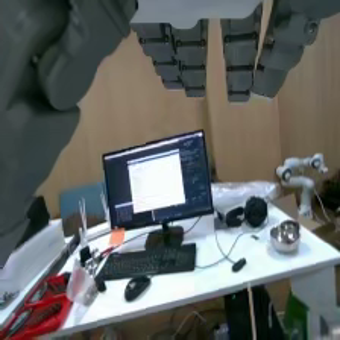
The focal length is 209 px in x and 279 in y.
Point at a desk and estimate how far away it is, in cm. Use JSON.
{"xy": [213, 270], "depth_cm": 82.3}
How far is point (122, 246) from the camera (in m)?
1.169
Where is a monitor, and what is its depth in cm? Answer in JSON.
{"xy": [158, 182], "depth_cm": 109.6}
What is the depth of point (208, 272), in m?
0.820
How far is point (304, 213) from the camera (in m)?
2.551
